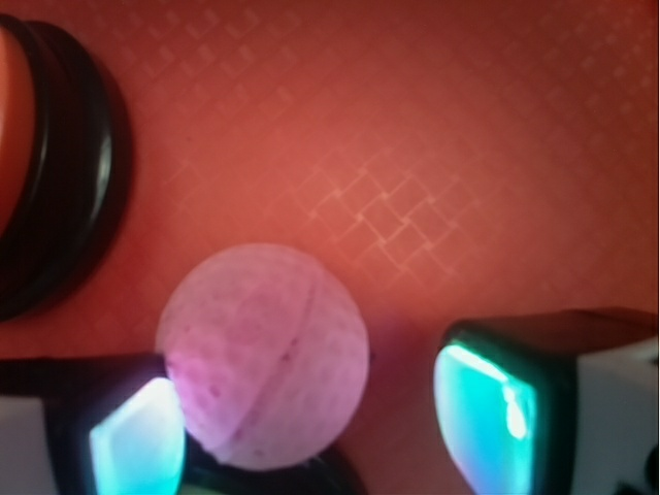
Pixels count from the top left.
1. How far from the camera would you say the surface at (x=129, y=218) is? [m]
Roughly 0.088 m from the viewpoint.
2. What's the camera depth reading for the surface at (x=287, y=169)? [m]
Its depth is about 0.086 m.
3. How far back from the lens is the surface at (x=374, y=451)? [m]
It's 0.082 m away.
